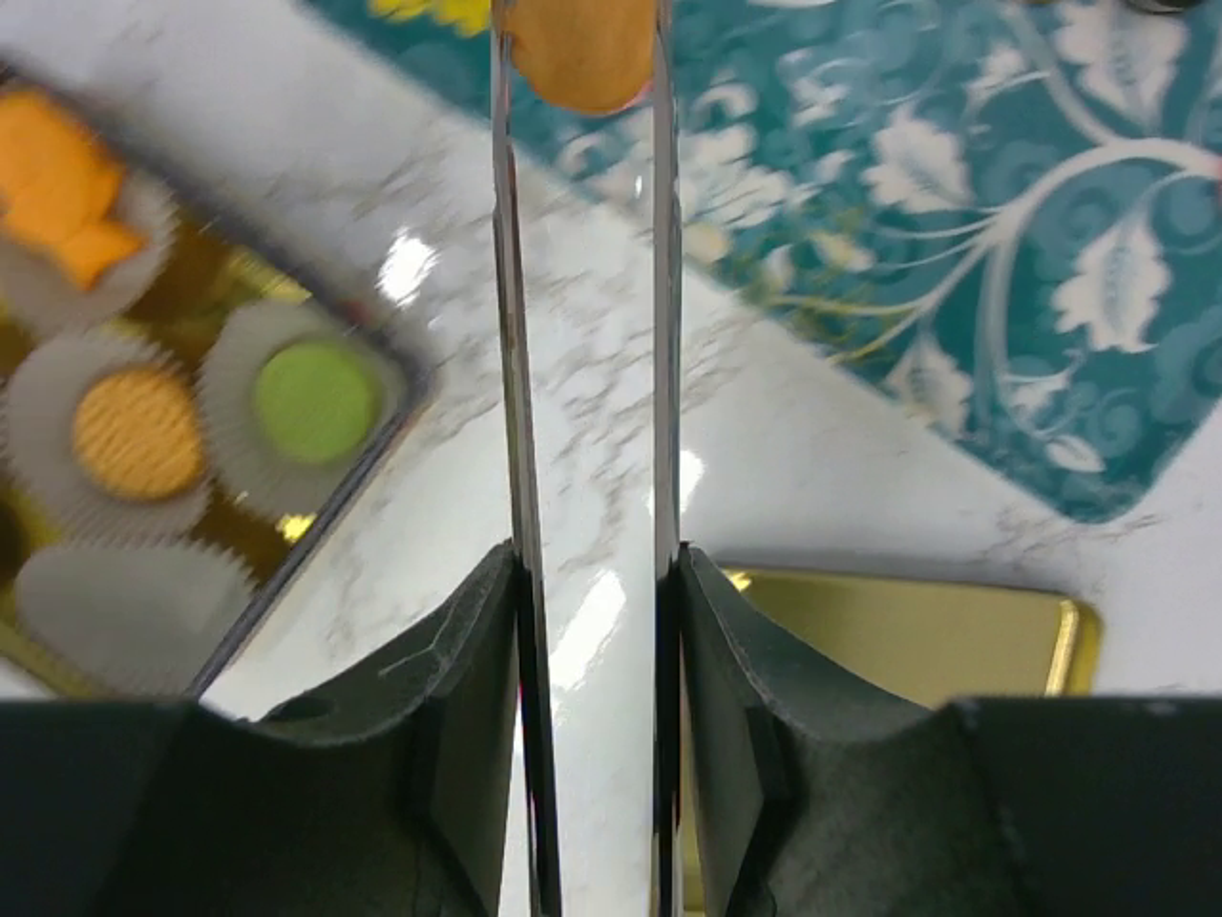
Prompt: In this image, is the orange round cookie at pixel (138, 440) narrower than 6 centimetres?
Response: yes

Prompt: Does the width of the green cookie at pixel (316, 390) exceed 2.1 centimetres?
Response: yes

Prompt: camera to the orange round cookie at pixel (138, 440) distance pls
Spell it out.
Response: twenty-seven centimetres

